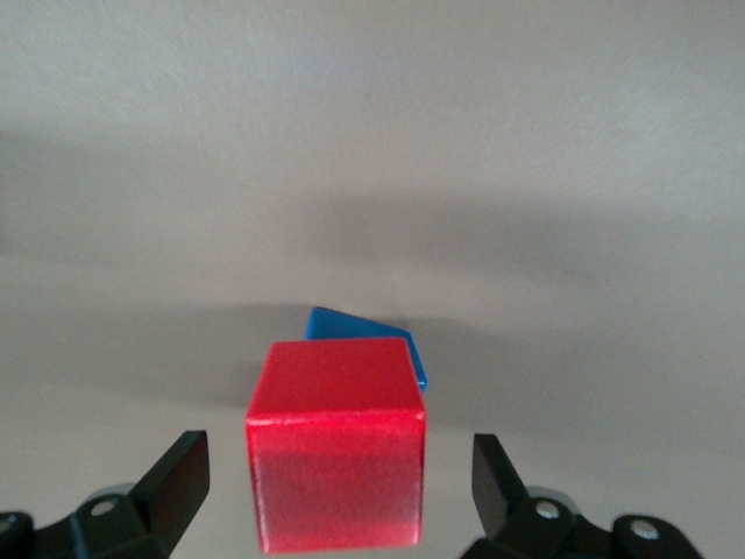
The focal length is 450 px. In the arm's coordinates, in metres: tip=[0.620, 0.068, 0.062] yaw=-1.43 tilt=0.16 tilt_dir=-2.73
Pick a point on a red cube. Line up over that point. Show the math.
Red cube: at (334, 454)
Where the gripper would land: (345, 445)
Error right in the image ≈ -0.002 m
Error up in the image ≈ 0.020 m
Image right, in the arm's axes = (cos(yaw), sin(yaw)) = (cos(-1.43), sin(-1.43)) = (0.140, -0.990)
Image up, in the arm's axes = (-sin(yaw), cos(yaw)) = (0.990, 0.140)
Move = error right * image right + error up * image up = -0.002 * (0.140, -0.990) + 0.020 * (0.990, 0.140) = (0.020, 0.005) m
Target = tip + move = (0.620, 0.068) + (0.020, 0.005) = (0.640, 0.073) m
Distance to move = sqrt(0.020^2 + 0.005^2) = 0.021 m
Lined up before moving (within 0.02 m)? 0.021 >= 0.02, so no
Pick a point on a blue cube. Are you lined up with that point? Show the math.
Blue cube: at (334, 325)
Where the gripper would land: (345, 445)
Error right in the image ≈ -0.004 m
Error up in the image ≈ 0.026 m
Image right, in the arm's axes = (cos(yaw), sin(yaw)) = (cos(-1.43), sin(-1.43)) = (0.140, -0.990)
Image up, in the arm's axes = (-sin(yaw), cos(yaw)) = (0.990, 0.140)
Move = error right * image right + error up * image up = -0.004 * (0.140, -0.990) + 0.026 * (0.990, 0.140) = (0.025, 0.008) m
Target = tip + move = (0.620, 0.068) + (0.025, 0.008) = (0.645, 0.076) m
Distance to move = sqrt(0.025^2 + 0.008^2) = 0.026 m
Lined up (within 0.02 m)? 0.026 >= 0.02, so no
